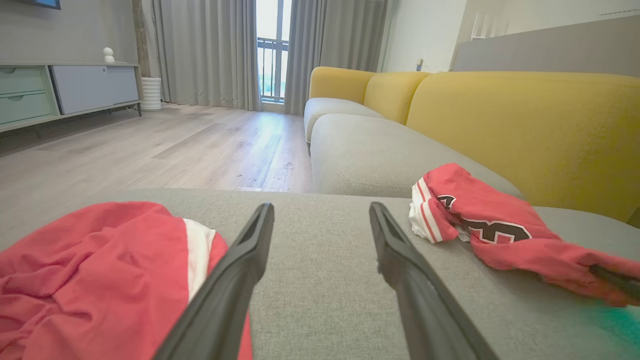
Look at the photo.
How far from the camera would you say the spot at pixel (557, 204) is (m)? Approx. 0.64m
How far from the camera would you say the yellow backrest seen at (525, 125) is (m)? Approx. 0.74m
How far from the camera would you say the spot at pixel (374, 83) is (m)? Approx. 2.33m
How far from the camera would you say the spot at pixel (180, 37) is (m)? Approx. 3.02m
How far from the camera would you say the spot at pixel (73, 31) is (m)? Approx. 1.88m
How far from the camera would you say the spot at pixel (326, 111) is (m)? Approx. 1.72m
